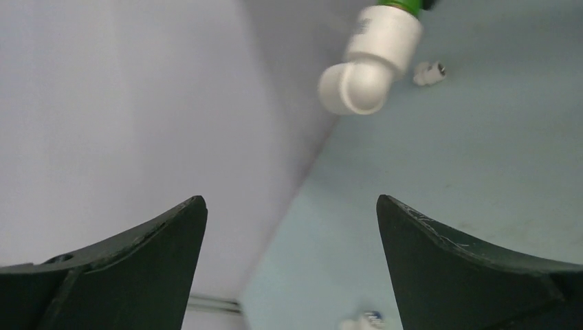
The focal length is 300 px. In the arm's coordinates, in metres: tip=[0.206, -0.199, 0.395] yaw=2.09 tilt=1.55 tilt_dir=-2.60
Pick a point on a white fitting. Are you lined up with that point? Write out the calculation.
White fitting: pixel (355, 84)
Spot straight below the gripper: (526, 311)
Offset right in the picture ≈ 0.043 m (as if seen from straight overhead; perspective puts the point's pixel left of the landing spot)
Offset up in the picture ≈ 0.062 m
Picture right, in the arm's axes = (cos(yaw), sin(yaw)) = (cos(2.09), sin(2.09)) = (-0.496, 0.868)
Picture up, in the arm's axes = (-sin(yaw), cos(yaw)) = (-0.868, -0.496)
Move = offset right * picture right + offset up * picture up = 0.043 * (-0.496, 0.868) + 0.062 * (-0.868, -0.496) = (-0.075, 0.007) m
Goal = tip + move = (0.206, -0.199) + (-0.075, 0.007) = (0.131, -0.192) m
Length of the move = sqrt((-0.075)^2 + 0.007^2) = 0.075 m
Lined up (within 0.02 m)? 0.075 >= 0.02, so no
